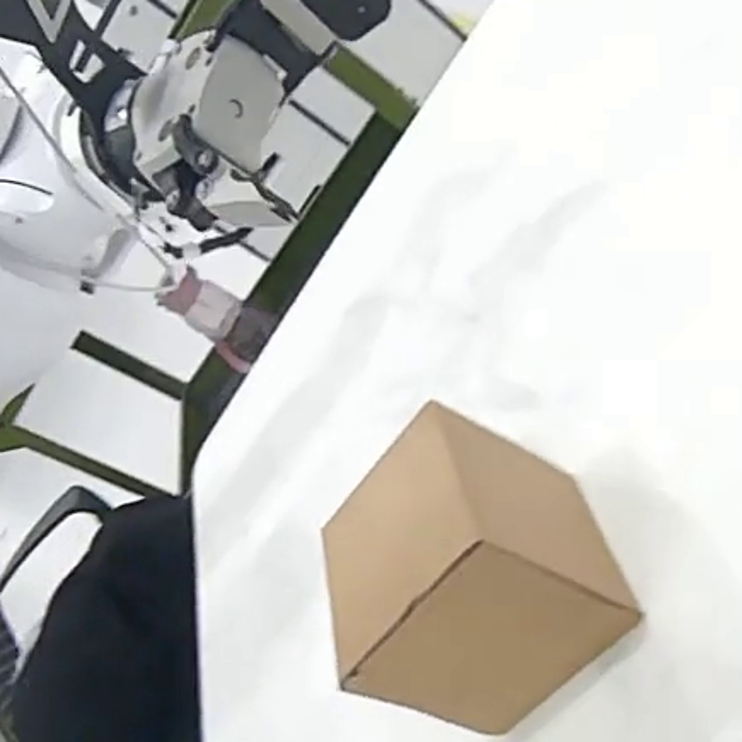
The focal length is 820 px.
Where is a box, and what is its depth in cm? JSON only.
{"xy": [473, 573], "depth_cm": 26.7}
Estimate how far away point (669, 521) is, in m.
0.30
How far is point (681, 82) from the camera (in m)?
0.40
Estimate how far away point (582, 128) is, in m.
0.46
